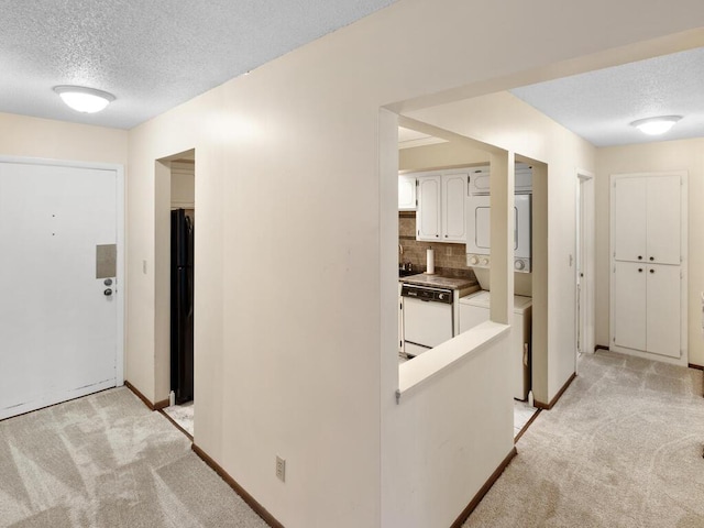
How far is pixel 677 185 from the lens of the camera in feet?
13.8

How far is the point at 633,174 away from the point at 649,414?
258 centimetres

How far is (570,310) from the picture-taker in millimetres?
3855

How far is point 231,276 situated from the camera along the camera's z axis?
2.40 m

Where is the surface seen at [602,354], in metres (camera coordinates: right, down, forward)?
(2.87, 1.04, 4.71)

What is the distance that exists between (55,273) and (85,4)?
8.55ft

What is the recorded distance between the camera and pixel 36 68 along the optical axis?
7.24ft

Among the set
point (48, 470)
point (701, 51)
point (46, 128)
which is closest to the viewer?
point (701, 51)

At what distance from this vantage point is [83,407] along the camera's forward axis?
3.40 meters

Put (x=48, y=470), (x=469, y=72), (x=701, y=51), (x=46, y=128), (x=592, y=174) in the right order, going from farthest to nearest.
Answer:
(x=592, y=174) → (x=46, y=128) → (x=48, y=470) → (x=701, y=51) → (x=469, y=72)

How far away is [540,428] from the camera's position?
3.12m

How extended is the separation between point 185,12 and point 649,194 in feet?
15.6

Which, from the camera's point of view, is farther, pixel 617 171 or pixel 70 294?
pixel 617 171

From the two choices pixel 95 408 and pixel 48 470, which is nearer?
pixel 48 470

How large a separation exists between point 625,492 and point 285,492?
1962mm

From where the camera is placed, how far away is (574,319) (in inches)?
156

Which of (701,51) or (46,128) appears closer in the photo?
(701,51)

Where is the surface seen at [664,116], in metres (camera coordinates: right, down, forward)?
(2.46, -1.16, 3.23)

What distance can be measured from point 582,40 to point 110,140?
3749 mm

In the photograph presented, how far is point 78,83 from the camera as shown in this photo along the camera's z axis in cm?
245

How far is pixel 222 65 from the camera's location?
2146 millimetres

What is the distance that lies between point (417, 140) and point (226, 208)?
2142 millimetres

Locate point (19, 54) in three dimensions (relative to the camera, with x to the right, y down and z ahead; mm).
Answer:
(-1638, -1032, 2018)
